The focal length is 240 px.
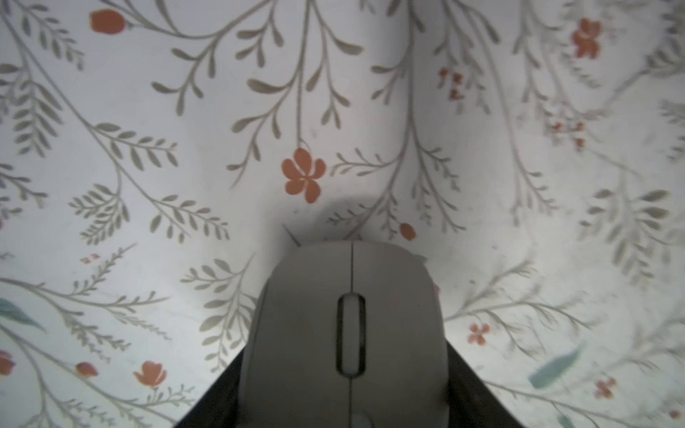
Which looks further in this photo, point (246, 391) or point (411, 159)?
point (411, 159)

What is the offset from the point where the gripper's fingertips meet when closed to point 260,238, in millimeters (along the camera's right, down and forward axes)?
(-34, -40, 3)

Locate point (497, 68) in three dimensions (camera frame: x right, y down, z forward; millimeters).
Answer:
(62, -54, 96)

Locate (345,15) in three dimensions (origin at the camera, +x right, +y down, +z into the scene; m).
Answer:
(0.001, -0.068, 0.088)

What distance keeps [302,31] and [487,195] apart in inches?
3.82

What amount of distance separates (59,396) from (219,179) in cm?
11.2

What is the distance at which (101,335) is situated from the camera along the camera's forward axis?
0.099 m

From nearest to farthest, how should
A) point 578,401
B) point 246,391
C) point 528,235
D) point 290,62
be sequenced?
point 246,391, point 290,62, point 528,235, point 578,401

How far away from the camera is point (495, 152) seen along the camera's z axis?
0.102 metres

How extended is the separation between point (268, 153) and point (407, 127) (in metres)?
0.056

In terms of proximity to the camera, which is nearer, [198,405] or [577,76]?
[198,405]

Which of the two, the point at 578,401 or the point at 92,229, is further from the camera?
the point at 578,401

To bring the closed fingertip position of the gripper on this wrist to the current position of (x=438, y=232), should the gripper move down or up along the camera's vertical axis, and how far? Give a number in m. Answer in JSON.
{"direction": "up", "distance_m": 0.043}

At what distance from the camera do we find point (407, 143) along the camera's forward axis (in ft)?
0.322

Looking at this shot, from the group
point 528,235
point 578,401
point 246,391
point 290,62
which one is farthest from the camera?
point 578,401

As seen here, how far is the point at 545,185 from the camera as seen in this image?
107mm

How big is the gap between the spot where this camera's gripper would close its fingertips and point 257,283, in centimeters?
4.3

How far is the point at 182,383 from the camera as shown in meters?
0.106

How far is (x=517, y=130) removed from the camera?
0.102 m

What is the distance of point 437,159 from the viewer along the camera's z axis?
0.100m

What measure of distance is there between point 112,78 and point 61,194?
0.146 feet

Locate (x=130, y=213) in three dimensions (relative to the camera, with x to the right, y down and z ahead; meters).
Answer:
(-0.082, 0.000, 0.092)

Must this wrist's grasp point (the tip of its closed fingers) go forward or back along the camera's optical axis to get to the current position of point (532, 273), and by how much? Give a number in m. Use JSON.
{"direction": "forward", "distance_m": 0.019}

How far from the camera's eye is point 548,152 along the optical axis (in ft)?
0.344

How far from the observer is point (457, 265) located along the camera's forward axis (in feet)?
0.361

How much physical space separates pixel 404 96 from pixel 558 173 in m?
0.078
